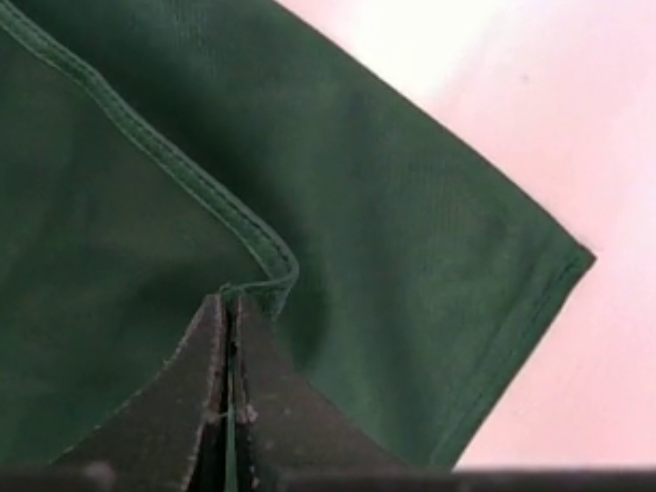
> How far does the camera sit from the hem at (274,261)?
approx. 27.3 centimeters
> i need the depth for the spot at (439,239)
approx. 28.9 centimeters
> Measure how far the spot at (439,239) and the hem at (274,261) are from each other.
approx. 5.7 centimeters
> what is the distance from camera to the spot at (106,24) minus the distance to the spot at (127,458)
approx. 17.7 centimeters
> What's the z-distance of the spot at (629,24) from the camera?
approx. 30.2 centimeters
